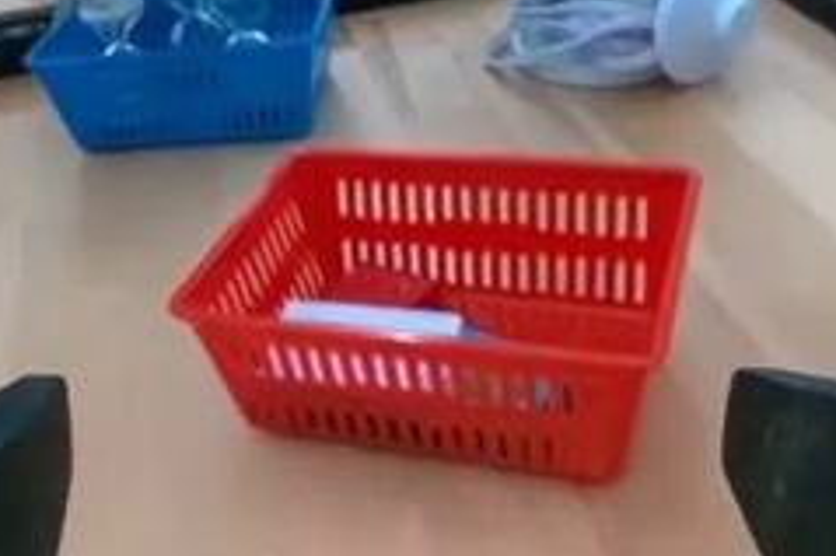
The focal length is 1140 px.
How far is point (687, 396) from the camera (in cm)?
37.6
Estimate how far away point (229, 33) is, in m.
0.59
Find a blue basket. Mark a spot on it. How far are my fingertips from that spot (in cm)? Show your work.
Where the fingertips would meet: pixel (417, 426), depth: about 10.9 cm
Blue basket: pixel (197, 92), depth: about 57.1 cm
Forward = object depth - fingertip depth = 57.1 - 10.9 = 46.2 cm
Right of the fingertips: about -6.5 cm
Down from the fingertips: about -8.8 cm
Total distance = sqrt(forward^2 + right^2 + down^2) = sqrt(46.2^2 + (-6.5)^2 + (-8.8)^2) = 47.5 cm
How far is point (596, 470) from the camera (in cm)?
34.2
